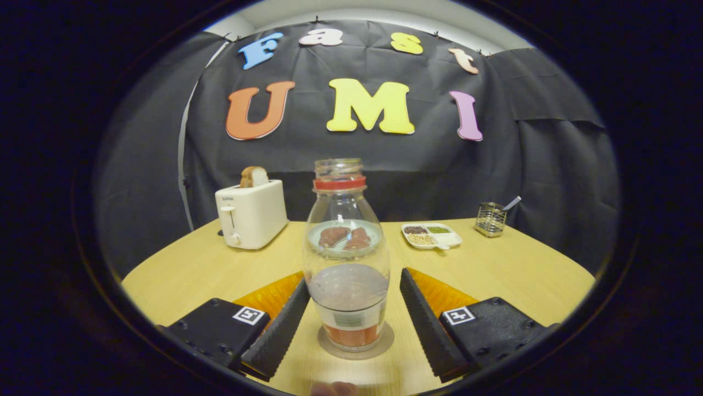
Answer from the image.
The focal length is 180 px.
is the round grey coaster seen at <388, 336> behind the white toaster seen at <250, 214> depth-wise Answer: No
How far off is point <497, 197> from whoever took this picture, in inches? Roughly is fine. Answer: 30 inches
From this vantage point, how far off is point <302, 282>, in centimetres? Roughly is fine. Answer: 12 centimetres
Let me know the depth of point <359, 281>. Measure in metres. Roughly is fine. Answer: 0.10 metres
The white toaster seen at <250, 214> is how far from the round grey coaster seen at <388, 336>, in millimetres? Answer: 375 millimetres
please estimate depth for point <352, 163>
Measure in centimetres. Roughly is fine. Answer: 10 centimetres
